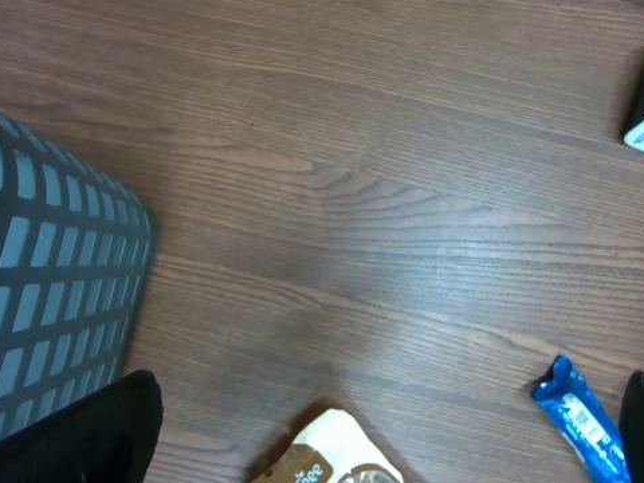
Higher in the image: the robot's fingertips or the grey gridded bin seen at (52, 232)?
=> The grey gridded bin seen at (52, 232) is higher in the image.
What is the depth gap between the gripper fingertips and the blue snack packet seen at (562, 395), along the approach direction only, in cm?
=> 24.5 centimeters along the approach axis.
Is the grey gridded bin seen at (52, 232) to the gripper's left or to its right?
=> Confirmed: left.
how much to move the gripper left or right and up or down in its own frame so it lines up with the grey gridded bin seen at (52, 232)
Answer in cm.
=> Move 18.7 centimeters left and 3.0 centimeters down.
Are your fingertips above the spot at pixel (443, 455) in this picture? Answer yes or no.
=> Yes.
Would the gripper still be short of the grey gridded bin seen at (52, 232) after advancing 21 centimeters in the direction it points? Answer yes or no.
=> No
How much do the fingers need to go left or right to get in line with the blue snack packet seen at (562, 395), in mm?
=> 174 millimeters right, more or less.
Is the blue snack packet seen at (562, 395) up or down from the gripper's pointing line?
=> Move down.
